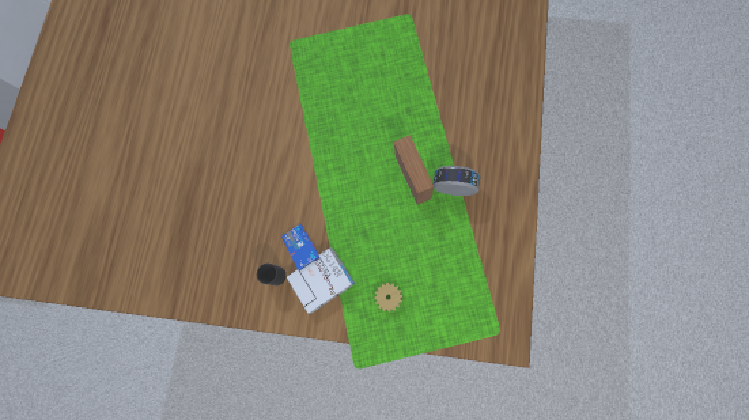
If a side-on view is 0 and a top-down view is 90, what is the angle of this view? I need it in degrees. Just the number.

77

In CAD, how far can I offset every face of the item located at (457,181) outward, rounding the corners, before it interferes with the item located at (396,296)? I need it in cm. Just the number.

19.0

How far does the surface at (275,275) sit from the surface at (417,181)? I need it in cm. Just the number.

32.3

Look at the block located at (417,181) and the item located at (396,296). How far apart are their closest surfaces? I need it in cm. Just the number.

15.7

